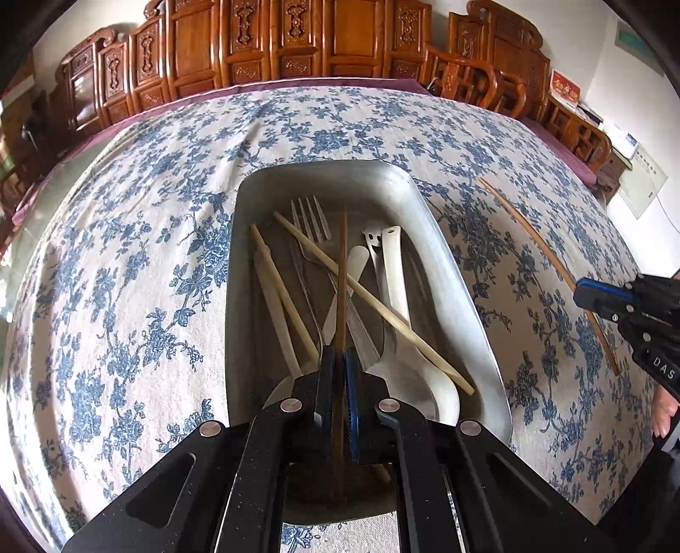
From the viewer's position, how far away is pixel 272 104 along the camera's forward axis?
0.37 metres

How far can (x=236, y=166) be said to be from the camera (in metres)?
0.26

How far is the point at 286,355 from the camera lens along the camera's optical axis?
147mm

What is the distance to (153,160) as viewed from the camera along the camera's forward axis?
0.28 meters

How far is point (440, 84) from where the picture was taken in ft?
2.46

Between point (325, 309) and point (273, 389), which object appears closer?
point (273, 389)

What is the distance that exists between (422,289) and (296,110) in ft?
1.19

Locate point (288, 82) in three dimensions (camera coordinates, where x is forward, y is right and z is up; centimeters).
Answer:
(77.2, -20.1, 80.8)

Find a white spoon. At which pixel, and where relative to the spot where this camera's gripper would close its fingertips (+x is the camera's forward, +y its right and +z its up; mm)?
(393, 263), offset (37, 35, 51)

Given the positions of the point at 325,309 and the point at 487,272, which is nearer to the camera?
the point at 325,309

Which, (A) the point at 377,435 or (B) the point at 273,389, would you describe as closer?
(A) the point at 377,435

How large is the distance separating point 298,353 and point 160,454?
0.393ft

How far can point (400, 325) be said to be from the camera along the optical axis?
0.14 metres

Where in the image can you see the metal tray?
(433, 238)

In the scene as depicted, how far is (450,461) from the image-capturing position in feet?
0.20

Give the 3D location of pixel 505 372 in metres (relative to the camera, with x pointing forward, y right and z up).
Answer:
(0.156, 0.120, -0.060)

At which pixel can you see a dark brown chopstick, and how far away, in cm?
(342, 263), 16.4 cm

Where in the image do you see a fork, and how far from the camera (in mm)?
(312, 229), 198 mm

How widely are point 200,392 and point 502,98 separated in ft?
3.52

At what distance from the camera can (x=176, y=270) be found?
0.18 m

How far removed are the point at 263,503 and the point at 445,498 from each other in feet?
0.13
